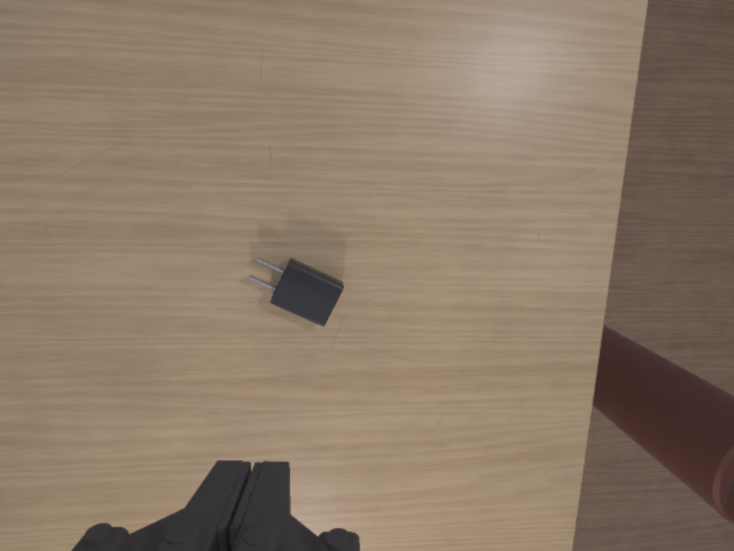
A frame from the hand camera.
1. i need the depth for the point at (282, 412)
Roughly 34.3 cm.
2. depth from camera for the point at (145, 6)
Close to 27.9 cm.
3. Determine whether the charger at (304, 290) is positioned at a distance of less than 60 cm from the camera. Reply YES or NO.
YES
